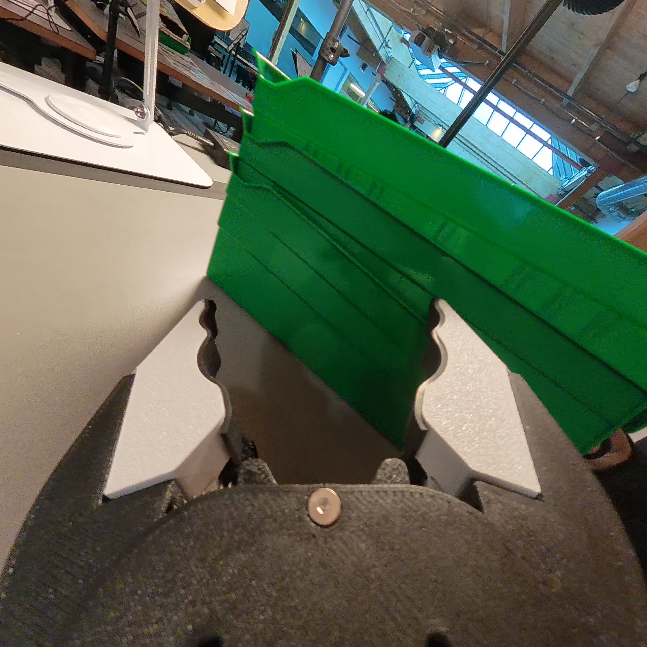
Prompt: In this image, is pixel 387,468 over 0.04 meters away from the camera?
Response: yes

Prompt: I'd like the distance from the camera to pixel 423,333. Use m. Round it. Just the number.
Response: 0.16

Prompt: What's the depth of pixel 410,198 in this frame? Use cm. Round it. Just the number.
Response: 14

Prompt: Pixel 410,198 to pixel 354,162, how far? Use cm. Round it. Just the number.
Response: 4

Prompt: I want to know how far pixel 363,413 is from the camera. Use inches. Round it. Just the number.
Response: 9

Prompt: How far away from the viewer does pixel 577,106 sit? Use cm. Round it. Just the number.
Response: 414

